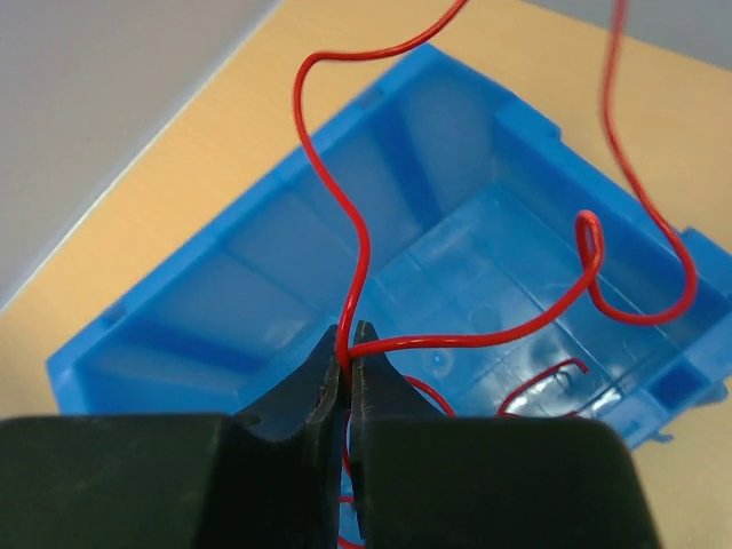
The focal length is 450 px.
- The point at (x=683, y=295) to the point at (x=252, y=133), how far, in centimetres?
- 30.6 cm.
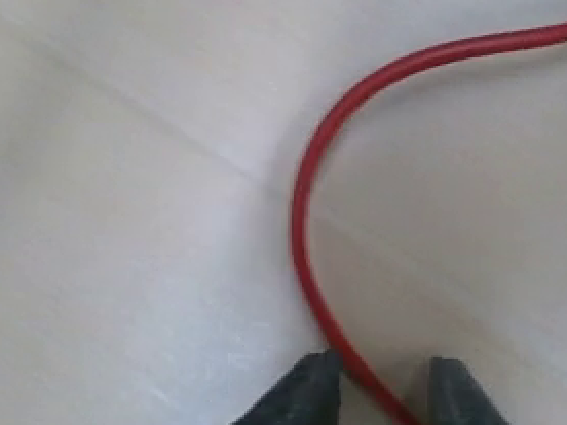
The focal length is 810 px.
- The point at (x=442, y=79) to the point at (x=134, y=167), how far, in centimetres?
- 5.7 cm.
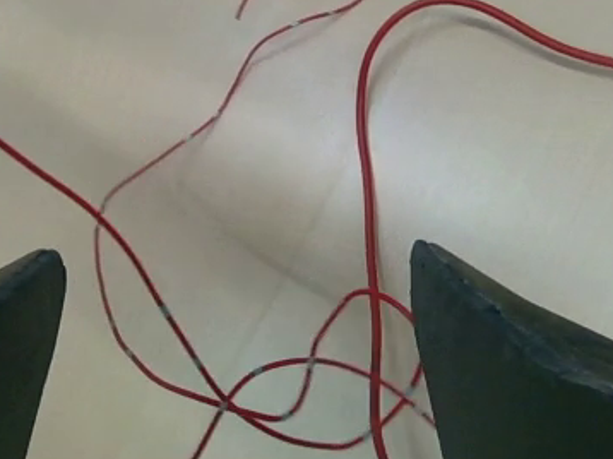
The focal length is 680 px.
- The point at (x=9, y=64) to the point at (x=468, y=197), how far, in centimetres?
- 22.9 cm.
